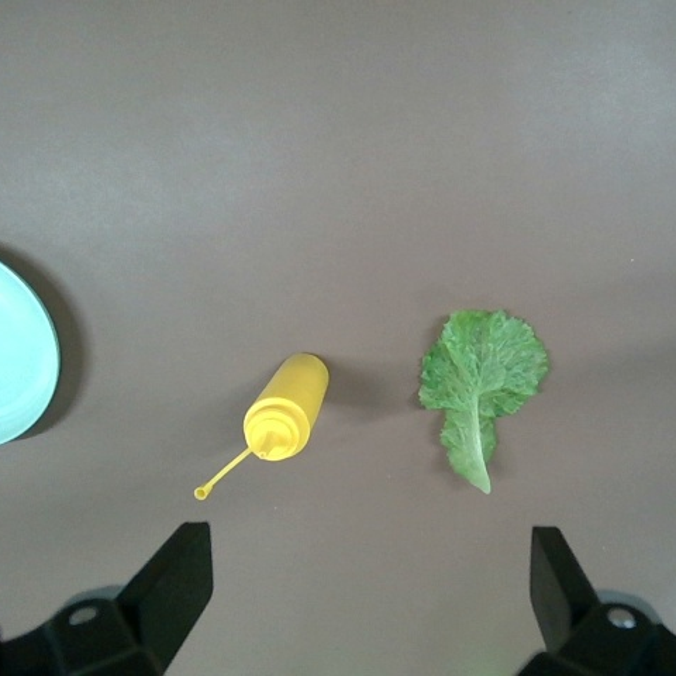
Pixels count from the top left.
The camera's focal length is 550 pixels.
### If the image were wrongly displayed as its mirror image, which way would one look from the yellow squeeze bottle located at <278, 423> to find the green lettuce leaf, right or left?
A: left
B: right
A

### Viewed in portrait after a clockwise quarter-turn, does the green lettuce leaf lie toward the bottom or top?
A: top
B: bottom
B

